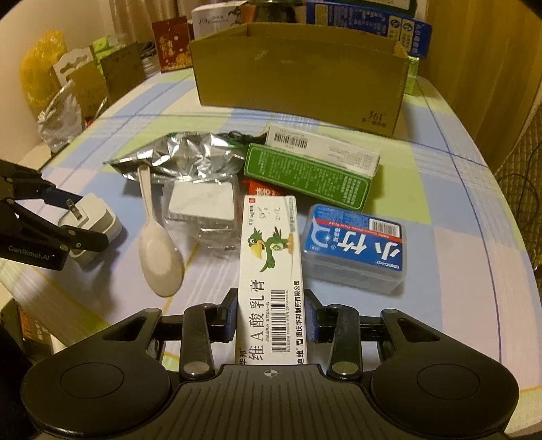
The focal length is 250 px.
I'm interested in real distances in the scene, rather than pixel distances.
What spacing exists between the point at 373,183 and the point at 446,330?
0.584ft

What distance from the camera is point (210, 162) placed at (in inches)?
9.87

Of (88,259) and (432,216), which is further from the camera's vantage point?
(432,216)

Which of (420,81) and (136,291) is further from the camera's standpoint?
(420,81)

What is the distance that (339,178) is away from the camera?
20.0cm

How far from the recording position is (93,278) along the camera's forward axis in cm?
19.8

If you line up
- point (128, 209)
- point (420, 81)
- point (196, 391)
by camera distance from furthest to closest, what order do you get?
point (420, 81) → point (128, 209) → point (196, 391)

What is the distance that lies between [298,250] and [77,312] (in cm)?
20.6

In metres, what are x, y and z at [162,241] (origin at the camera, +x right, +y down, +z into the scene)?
(-0.089, 0.006, 0.195)

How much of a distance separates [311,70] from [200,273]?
29.8 cm

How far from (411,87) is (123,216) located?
601mm

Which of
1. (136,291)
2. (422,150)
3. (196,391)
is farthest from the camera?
(422,150)

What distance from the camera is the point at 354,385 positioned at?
50 millimetres

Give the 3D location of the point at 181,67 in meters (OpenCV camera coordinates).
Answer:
(-0.250, -0.468, 0.571)

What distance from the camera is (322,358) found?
0.143 m

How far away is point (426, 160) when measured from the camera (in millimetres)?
301

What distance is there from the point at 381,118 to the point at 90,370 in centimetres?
39.4

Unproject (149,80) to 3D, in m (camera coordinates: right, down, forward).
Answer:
(-0.339, -0.431, 0.557)

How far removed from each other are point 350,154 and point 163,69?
64.6 centimetres

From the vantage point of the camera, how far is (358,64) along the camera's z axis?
263 mm

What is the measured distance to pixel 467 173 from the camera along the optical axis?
0.288m

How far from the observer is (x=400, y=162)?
296 millimetres

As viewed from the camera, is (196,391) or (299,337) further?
(299,337)
